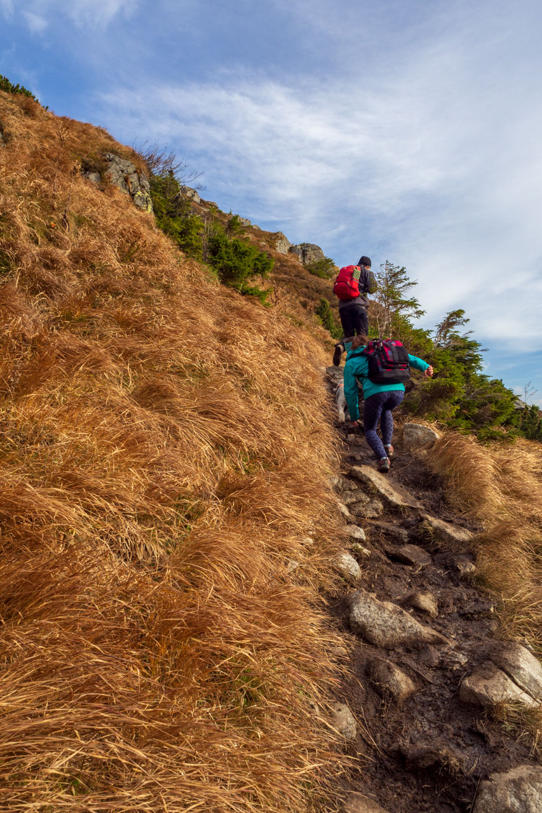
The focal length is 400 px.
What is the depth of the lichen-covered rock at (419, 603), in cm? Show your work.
Edges: (401, 597), (438, 613)
Real size: about 35.9 cm
Size in pixels = sqrt((438 - 401)^2 + (613 - 597)^2) = 40 px
Distance = focal length * real size / size in pixels = 400 * 35.9 / 40 = 359.0 cm
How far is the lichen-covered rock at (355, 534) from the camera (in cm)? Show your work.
Edges: (342, 526), (366, 538)
Real size: about 28.6 cm
Size in pixels = sqrt((366 - 342)^2 + (538 - 526)^2) = 27 px
Distance = focal length * real size / size in pixels = 400 * 28.6 / 27 = 423.7 cm
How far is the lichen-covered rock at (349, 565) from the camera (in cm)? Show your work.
Edges: (337, 553), (360, 579)
Real size: about 31.6 cm
Size in pixels = sqrt((360 - 337)^2 + (579 - 553)^2) = 35 px
Distance = focal length * real size / size in pixels = 400 * 31.6 / 35 = 361.1 cm
